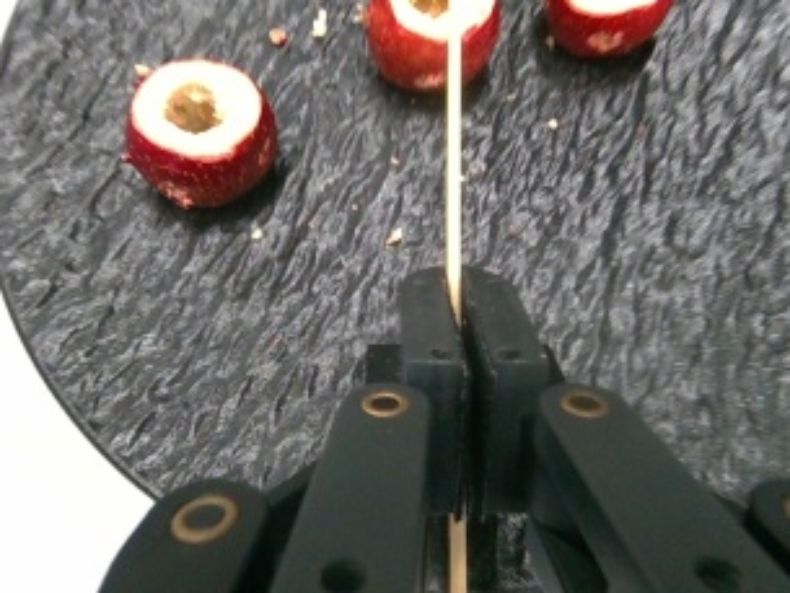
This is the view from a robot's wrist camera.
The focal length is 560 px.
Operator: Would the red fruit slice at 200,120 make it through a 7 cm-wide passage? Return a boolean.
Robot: true
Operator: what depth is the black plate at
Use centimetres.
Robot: around 12.5 cm
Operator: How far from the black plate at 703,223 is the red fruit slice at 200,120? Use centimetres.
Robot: around 11.3 cm
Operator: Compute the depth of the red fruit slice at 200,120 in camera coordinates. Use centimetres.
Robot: around 12.2 cm
